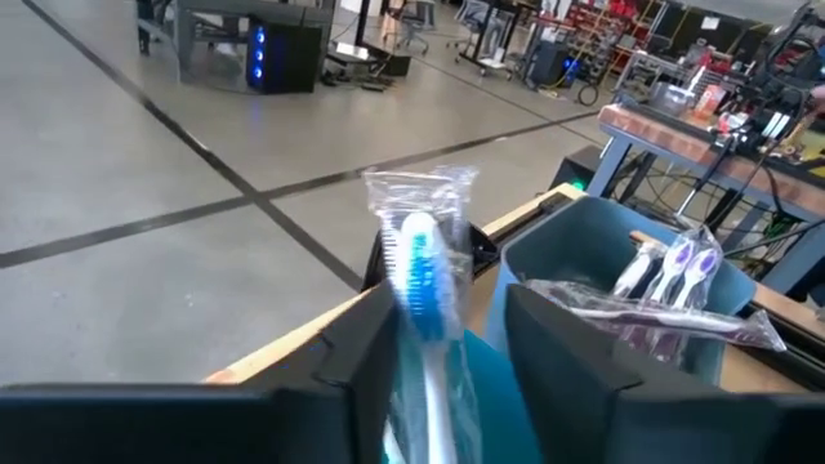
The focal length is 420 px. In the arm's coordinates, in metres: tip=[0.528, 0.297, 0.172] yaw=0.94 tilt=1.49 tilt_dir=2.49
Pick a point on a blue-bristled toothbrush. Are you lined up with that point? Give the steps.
Blue-bristled toothbrush: at (419, 290)
Going straight down, the gripper lands at: (453, 309)
Error right in the picture ≈ -0.011 m
Error up in the picture ≈ -0.008 m (as if seen from straight overhead; perspective puts the point's pixel above the landing spot)
Picture right, in the arm's axes = (cos(yaw), sin(yaw)) = (cos(0.94), sin(0.94)) = (0.590, 0.808)
Picture up, in the arm's axes = (-sin(yaw), cos(yaw)) = (-0.808, 0.590)
Move = error right × picture right + error up × picture up = -0.011 × (0.590, 0.808) + (-0.008) × (-0.808, 0.590) = (0.000, -0.014) m
New position = tip + move = (0.528, 0.297) + (0.000, -0.014) = (0.528, 0.283) m
Distance to move = √(0.000² + (-0.014)²) = 0.014 m
Lined up (within 0.02 m)? 0.014 < 0.02, so yes
